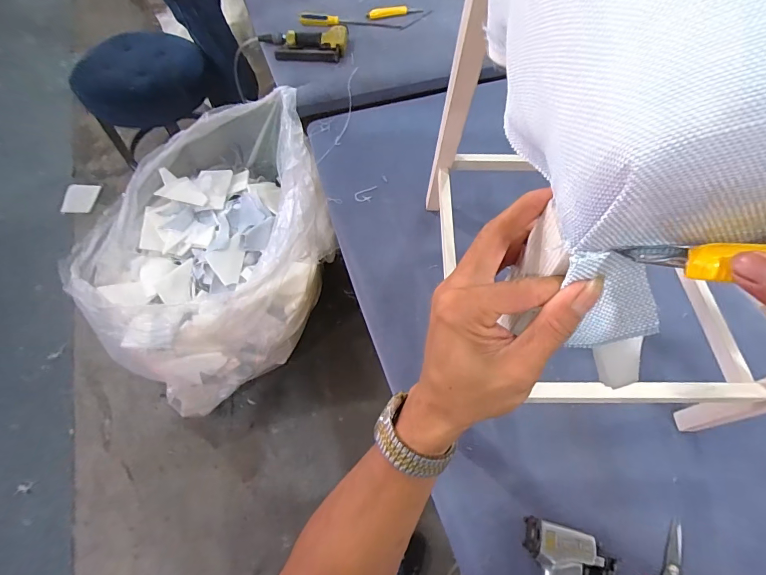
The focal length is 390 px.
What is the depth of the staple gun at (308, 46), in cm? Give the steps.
Opposite edges: (257, 40), (347, 30)
True size ≈ 25.7 cm
Size in the image = √((347 − 257)² + (40 − 30)²) = 91 px
Depth = focal length × true size ÷ size in the image = 390 × 25.7 ÷ 91 = 110.1 cm
